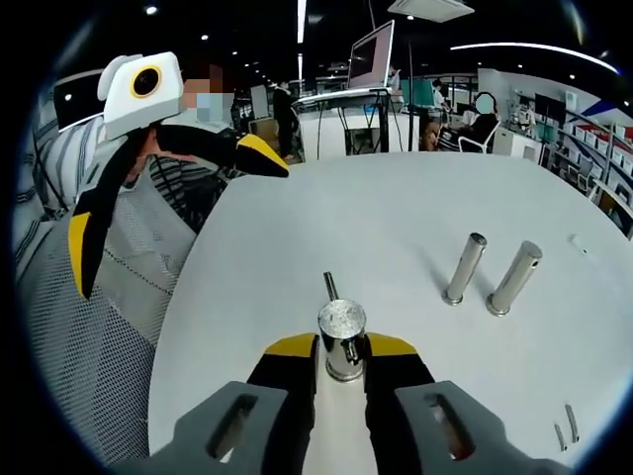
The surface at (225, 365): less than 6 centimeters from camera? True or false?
False.
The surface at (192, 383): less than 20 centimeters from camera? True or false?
True.
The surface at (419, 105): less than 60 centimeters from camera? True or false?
False.
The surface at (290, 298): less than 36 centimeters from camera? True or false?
True.
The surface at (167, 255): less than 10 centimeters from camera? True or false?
False.
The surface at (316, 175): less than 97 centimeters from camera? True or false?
True.
